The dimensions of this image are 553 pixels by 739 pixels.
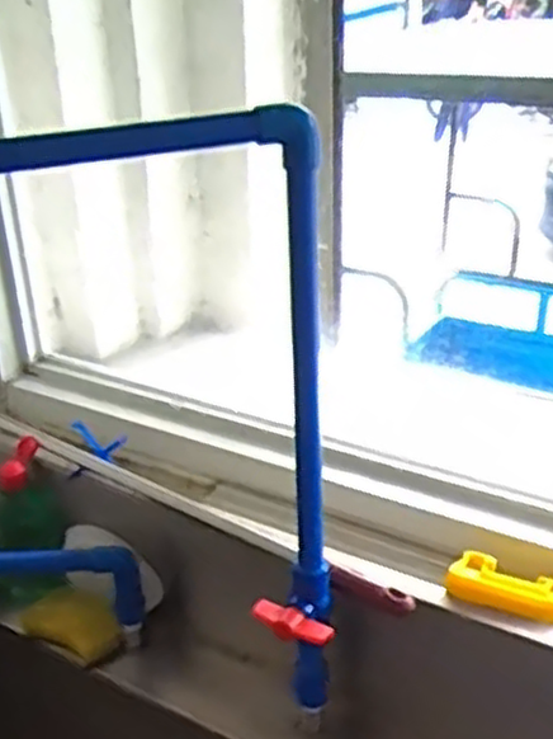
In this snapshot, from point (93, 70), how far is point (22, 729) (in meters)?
0.758

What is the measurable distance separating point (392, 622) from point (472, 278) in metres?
1.911

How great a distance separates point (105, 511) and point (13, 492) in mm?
96

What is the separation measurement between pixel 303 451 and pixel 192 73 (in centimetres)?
62.4

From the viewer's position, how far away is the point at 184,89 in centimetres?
112.4

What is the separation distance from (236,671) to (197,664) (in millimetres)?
46

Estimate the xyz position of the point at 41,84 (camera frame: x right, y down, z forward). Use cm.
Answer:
(-26.3, -31.7, 102.2)

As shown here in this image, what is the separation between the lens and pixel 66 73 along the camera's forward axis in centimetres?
104.8

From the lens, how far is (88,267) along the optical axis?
1.100m

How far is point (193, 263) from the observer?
4.003 feet

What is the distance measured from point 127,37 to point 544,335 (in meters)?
1.818

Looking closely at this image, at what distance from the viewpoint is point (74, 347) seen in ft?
3.748

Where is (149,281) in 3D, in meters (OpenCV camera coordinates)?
(-0.164, -0.113, 1.172)

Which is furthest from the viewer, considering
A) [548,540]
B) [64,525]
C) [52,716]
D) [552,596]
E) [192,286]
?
[192,286]

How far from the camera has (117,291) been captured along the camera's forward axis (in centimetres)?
115.1

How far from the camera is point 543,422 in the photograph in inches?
50.85

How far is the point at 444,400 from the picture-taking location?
1306mm

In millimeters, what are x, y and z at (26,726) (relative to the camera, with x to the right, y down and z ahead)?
(-278, 397, 997)

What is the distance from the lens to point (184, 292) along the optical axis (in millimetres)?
1225

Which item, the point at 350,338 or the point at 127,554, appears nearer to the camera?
the point at 127,554

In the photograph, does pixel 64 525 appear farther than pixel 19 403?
No

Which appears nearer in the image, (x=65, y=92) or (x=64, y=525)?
(x=64, y=525)

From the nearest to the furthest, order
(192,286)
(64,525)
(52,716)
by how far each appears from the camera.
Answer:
(64,525)
(52,716)
(192,286)
